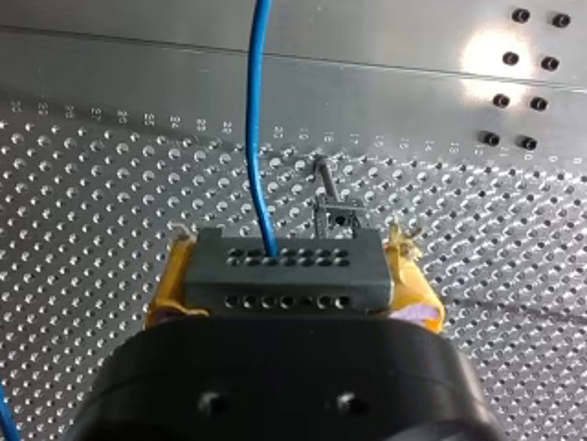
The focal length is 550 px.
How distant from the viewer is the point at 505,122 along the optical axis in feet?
1.414

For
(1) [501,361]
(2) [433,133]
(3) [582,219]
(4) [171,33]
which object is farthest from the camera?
(1) [501,361]

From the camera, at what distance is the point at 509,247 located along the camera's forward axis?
0.470 metres

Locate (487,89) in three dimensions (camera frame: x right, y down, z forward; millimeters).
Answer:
(147, -99, 421)

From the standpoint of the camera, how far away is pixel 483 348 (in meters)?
0.505

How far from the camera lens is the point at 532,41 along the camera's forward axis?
41.0 cm

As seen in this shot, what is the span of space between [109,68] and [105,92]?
0.059 feet

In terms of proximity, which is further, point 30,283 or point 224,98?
point 30,283

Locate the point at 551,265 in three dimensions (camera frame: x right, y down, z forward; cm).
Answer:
(22.2, 3.9, 47.7)

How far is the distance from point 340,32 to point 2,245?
0.322 metres

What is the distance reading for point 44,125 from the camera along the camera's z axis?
42.2cm

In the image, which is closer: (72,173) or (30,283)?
(72,173)

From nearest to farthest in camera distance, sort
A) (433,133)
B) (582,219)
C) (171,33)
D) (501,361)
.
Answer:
1. (171,33)
2. (433,133)
3. (582,219)
4. (501,361)

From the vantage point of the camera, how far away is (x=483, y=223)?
461 millimetres

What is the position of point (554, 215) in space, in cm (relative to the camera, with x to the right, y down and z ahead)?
(21.7, -0.4, 46.1)

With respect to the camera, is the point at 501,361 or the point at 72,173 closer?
the point at 72,173

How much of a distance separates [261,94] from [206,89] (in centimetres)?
4.2

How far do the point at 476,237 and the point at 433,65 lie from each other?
14.9cm

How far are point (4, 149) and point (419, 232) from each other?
1.092 ft

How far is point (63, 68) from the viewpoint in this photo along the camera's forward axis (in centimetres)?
40.7

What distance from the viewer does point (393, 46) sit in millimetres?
408

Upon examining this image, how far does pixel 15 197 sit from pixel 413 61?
33.0cm

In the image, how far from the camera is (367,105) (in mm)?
423
